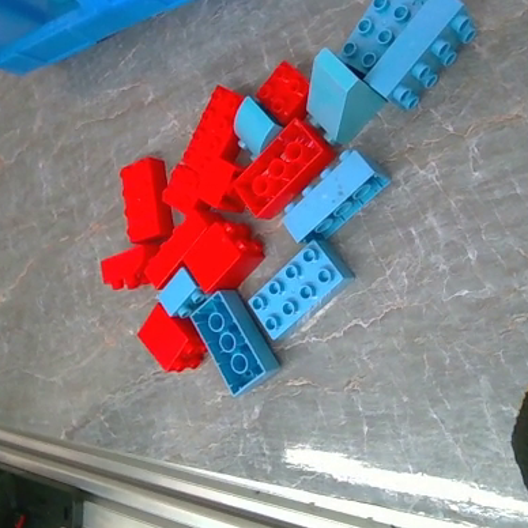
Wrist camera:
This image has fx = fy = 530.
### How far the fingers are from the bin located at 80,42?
17.1 inches

